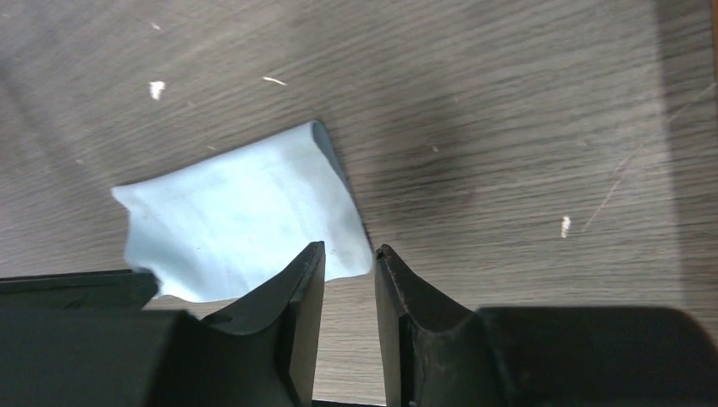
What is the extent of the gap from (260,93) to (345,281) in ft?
0.304

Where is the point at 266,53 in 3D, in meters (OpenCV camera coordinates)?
(-0.035, -0.061, 0.145)

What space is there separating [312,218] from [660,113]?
0.423 feet

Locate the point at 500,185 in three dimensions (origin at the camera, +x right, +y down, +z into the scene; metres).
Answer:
(0.053, -0.008, 0.133)

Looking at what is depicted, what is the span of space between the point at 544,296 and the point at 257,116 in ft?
0.454

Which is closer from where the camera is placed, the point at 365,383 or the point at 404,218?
the point at 404,218

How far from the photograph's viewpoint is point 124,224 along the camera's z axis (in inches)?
8.62

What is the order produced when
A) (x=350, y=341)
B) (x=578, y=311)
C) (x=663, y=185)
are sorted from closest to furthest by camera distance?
1. (x=578, y=311)
2. (x=663, y=185)
3. (x=350, y=341)

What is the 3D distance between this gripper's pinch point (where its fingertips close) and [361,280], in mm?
28

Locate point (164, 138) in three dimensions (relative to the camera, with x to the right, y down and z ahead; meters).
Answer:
(-0.094, -0.035, 0.181)

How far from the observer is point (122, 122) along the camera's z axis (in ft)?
0.615

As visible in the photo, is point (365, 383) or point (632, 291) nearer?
point (632, 291)

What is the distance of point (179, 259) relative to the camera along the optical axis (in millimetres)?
206

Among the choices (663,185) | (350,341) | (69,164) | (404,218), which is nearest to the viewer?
(663,185)

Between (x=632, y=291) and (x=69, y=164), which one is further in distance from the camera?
(x=69, y=164)

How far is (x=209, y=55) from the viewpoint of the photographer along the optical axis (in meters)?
0.154

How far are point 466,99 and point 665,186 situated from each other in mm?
68

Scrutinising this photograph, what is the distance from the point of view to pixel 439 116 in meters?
0.131

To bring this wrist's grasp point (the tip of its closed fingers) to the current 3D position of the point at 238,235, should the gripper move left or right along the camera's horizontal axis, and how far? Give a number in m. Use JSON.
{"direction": "left", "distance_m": 0.056}

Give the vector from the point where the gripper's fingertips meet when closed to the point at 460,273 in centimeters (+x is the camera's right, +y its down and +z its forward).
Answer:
(4.7, 0.9, 0.3)

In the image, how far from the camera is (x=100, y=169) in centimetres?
20.7

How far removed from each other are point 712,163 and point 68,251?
0.342m

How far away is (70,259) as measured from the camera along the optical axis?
0.838 feet

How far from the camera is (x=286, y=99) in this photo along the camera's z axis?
150 millimetres

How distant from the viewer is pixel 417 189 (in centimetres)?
14.4

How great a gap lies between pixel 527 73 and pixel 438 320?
8.7 cm

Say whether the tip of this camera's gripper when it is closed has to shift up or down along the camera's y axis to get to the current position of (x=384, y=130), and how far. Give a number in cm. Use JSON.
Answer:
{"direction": "up", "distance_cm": 4.8}
